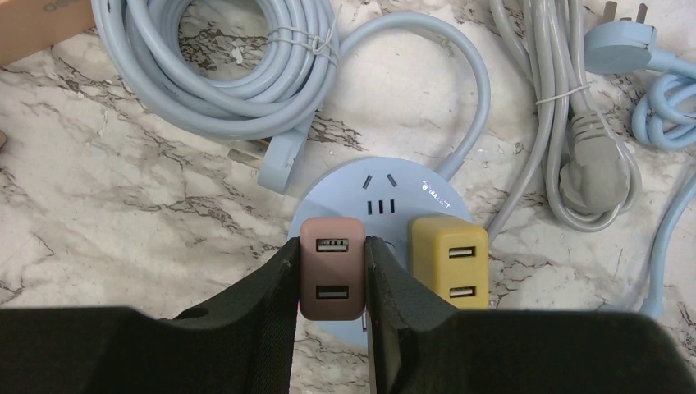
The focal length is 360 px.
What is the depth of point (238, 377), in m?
0.060
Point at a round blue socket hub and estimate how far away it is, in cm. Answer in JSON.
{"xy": [385, 190], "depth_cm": 19.0}
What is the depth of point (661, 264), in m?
0.242
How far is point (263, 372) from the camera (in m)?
0.074
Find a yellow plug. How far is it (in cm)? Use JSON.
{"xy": [448, 241], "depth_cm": 15.3}
